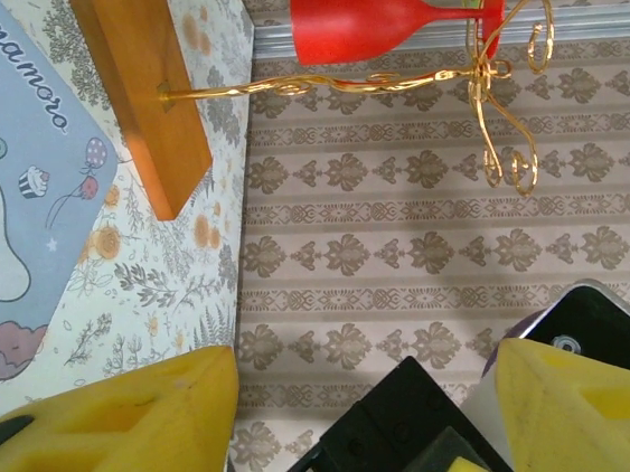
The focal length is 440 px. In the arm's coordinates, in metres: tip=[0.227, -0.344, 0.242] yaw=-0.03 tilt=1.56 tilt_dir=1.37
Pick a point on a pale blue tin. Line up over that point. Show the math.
Pale blue tin: at (30, 215)
Where the gripper would land: left of the picture
Gap right in the picture ≈ 0.021 m
Gap up in the picture ≈ 0.095 m
Picture right, in the arm's axes = (cos(yaw), sin(yaw)) = (cos(-0.03), sin(-0.03)) = (1.000, -0.030)
Picture up, in the arm's axes = (-sin(yaw), cos(yaw)) = (0.030, 1.000)
Move = gap right × picture right + gap up × picture up = 0.021 × (1.000, -0.030) + 0.095 × (0.030, 1.000) = (0.024, 0.094) m
Target = tip + move = (0.227, -0.344) + (0.024, 0.094) = (0.251, -0.250) m
Length of the move = √(0.024² + 0.094²) = 0.097 m
Lined up before the move (within 0.02 m)? 0.097 ≥ 0.02, so no
